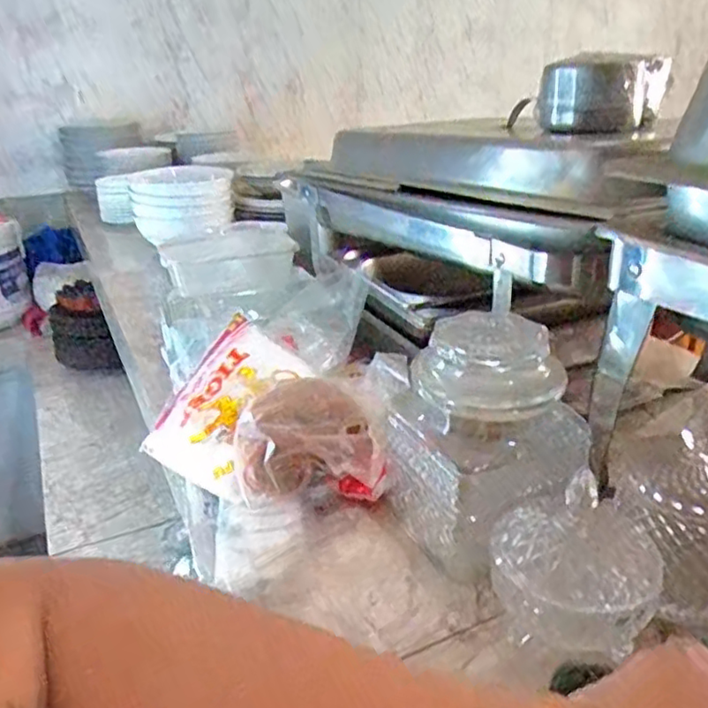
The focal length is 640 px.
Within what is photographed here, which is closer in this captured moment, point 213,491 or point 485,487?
point 485,487

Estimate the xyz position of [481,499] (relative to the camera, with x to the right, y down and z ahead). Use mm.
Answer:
(82, 94, 414)

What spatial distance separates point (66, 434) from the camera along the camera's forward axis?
1.195 m

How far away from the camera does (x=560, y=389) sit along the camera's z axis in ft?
1.343

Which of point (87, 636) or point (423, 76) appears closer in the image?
point (87, 636)

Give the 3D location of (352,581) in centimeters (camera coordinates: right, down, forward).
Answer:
(-0.1, 15.7, 44.3)

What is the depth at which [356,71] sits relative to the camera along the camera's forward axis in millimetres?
2148

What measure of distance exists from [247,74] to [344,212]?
1397 millimetres

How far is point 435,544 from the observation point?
0.443m

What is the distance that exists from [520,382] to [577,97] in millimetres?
337

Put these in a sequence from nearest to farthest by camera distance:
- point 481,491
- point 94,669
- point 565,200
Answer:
point 94,669 → point 481,491 → point 565,200

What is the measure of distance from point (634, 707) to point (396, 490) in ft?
0.854

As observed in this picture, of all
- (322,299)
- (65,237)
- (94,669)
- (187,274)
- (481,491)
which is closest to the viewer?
(94,669)

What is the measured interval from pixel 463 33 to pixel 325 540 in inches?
94.75

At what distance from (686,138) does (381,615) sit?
0.342 metres

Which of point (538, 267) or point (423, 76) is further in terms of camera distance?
point (423, 76)

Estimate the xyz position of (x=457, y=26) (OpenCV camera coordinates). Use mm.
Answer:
(387, -1221, 2394)

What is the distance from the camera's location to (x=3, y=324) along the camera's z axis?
1.721m

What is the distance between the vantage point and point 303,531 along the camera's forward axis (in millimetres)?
469

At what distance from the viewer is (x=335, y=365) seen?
2.169 ft

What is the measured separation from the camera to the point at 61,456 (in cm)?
114.3

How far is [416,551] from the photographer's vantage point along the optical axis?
0.468m

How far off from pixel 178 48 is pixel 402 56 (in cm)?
82.4
